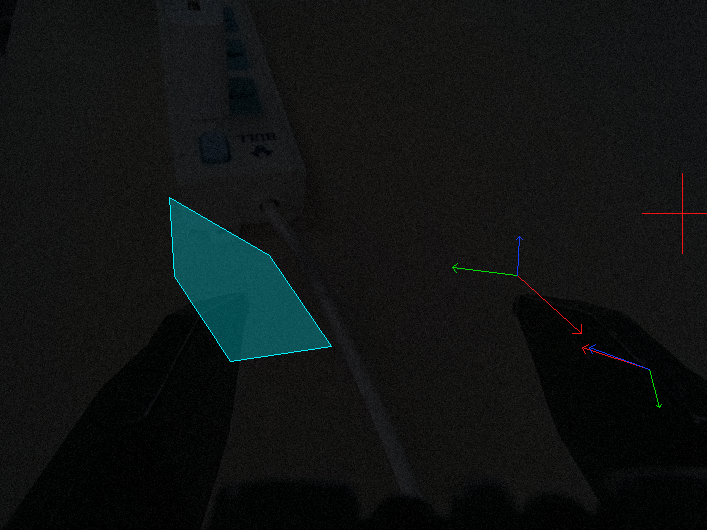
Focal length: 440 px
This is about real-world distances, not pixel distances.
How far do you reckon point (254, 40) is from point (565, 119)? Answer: 23.2 centimeters
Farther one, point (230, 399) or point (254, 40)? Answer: Point (254, 40)
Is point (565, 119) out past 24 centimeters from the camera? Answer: Yes
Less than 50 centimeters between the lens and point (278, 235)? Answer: Yes
